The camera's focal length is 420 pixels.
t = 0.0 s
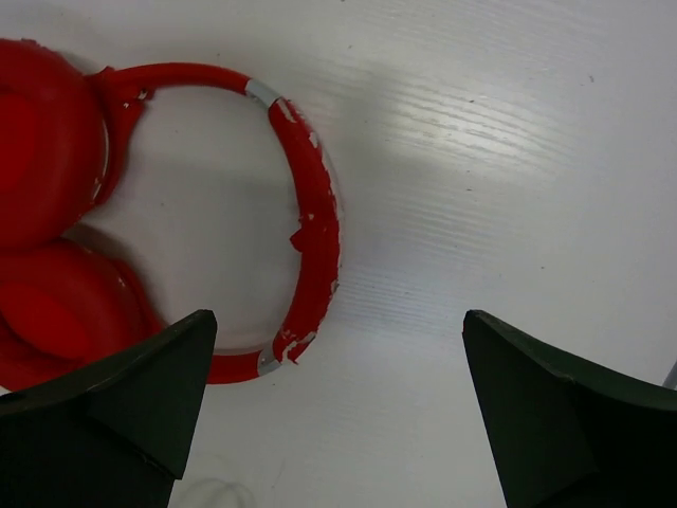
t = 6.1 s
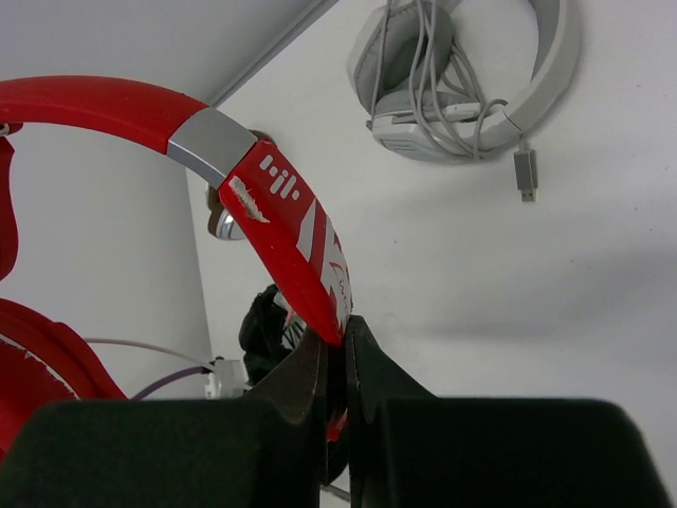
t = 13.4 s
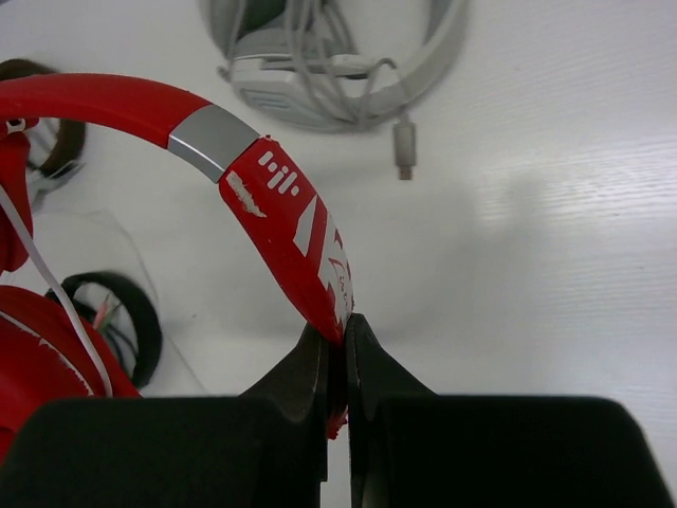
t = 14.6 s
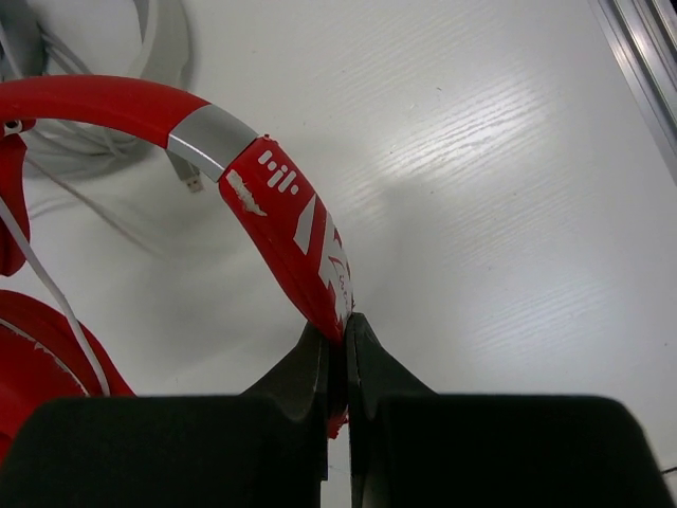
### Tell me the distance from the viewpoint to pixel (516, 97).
30.3 centimetres

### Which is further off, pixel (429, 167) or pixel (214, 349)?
pixel (214, 349)

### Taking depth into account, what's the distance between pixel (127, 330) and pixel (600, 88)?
43.7 centimetres

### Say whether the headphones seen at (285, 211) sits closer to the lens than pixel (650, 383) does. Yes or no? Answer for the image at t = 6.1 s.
yes

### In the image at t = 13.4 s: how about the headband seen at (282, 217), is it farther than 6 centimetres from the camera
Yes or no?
yes

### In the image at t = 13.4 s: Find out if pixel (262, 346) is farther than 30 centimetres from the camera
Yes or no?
yes

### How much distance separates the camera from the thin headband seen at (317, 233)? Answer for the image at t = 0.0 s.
19.6 centimetres

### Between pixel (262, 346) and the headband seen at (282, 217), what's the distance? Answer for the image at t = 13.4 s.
37.2 centimetres

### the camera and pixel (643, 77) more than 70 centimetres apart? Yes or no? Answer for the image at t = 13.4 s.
no

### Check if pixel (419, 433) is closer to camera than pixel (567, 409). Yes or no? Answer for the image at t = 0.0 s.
no

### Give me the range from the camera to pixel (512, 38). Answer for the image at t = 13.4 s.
32.1 centimetres

